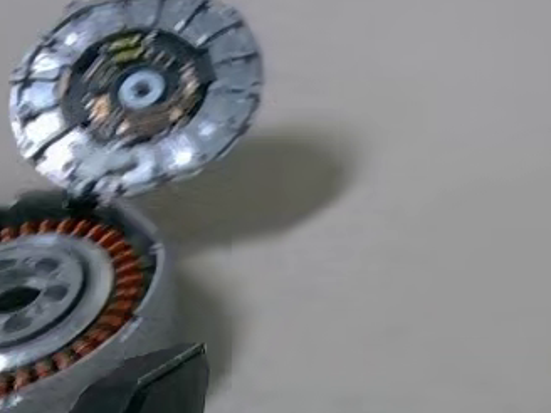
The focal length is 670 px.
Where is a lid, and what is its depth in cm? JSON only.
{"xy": [140, 91], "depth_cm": 24.6}
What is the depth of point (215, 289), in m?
0.227
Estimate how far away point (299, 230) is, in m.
0.248
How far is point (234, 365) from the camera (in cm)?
20.2
